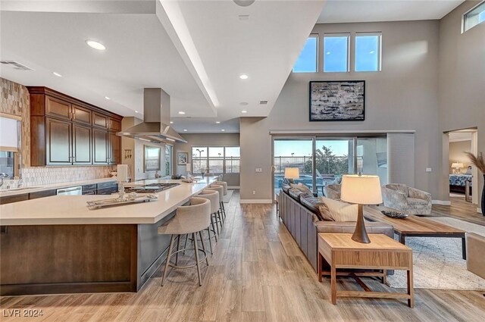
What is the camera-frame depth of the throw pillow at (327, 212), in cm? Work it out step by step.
Opposite edges: (319, 202), (328, 221)
Actual size across the view ≈ 23.7 cm
Size in the image = √((328 − 319)² + (221 − 202)²) = 21 px
Focal length ≈ 210 px
Depth = focal length × actual size ÷ size in the image = 210 × 23.7 ÷ 21 = 237.0 cm
